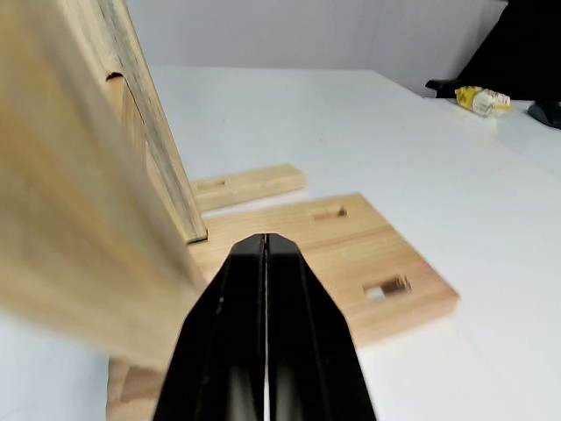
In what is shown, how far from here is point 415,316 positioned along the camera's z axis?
0.611 ft

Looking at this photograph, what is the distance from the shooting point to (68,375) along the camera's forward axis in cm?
15.6

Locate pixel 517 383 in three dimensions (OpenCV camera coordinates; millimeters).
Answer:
(158, 102, 169)

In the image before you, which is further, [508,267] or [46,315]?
[508,267]

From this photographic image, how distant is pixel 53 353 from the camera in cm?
16.5

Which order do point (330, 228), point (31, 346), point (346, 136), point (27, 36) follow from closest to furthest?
point (27, 36)
point (31, 346)
point (330, 228)
point (346, 136)

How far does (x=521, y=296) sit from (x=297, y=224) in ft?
0.651

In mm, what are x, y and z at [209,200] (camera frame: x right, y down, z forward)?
(-63, -26, 266)

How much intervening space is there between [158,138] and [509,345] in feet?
0.917

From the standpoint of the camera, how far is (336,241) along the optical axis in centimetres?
23.2

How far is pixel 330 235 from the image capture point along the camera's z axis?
9.36 inches

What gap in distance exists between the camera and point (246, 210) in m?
0.275

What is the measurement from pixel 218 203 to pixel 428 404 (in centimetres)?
22.5

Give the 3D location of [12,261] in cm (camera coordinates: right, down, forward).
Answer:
(-6.2, 0.8, 6.2)

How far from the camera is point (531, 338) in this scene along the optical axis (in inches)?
7.67

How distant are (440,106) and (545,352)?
0.558 m

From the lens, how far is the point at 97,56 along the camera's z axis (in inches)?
4.87

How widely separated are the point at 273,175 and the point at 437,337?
21.1 cm

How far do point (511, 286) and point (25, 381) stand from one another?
36.4 cm

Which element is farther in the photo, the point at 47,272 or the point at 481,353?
the point at 481,353

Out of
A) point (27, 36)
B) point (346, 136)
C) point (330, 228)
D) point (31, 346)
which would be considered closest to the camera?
point (27, 36)

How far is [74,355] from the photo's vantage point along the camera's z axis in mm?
165
